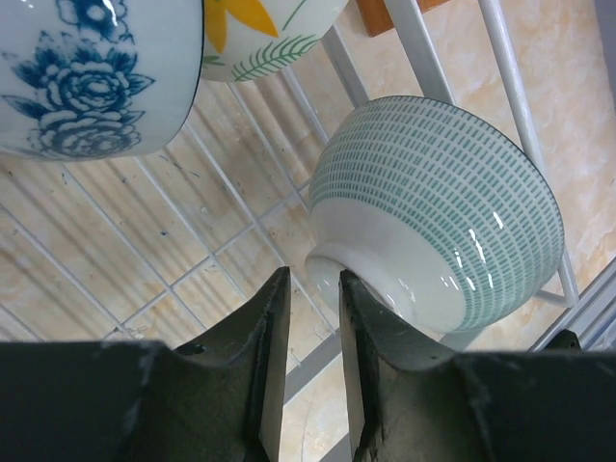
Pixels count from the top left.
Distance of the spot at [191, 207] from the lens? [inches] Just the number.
8.7
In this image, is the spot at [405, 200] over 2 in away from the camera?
yes
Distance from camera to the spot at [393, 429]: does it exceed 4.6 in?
no
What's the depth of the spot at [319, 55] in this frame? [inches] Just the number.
9.2
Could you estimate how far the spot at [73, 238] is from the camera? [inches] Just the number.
7.8
